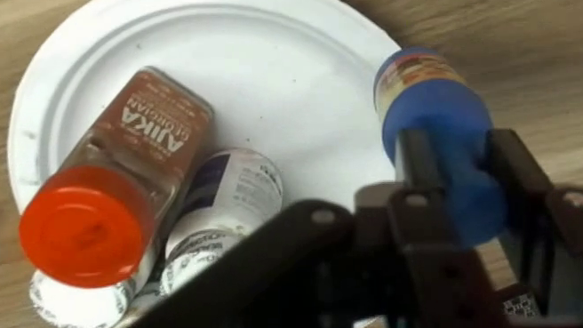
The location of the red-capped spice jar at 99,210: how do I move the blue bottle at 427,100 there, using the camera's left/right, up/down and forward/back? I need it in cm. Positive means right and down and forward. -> -10.7, +3.8, +3.8
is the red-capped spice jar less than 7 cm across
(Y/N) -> Y
